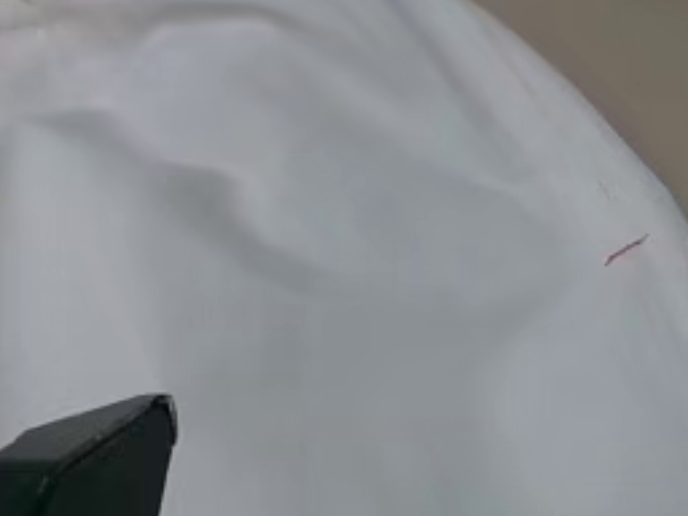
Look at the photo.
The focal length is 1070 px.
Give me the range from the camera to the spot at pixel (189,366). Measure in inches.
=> 9.6 in or so.
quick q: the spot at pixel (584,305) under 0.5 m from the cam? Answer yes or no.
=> yes
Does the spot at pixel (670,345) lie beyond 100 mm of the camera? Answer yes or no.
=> yes
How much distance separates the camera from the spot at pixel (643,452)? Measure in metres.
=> Around 0.201 m.
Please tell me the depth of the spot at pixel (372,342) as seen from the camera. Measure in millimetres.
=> Close to 240 mm.
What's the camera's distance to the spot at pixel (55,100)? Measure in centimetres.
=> The camera is 32.8 cm from the spot at pixel (55,100).
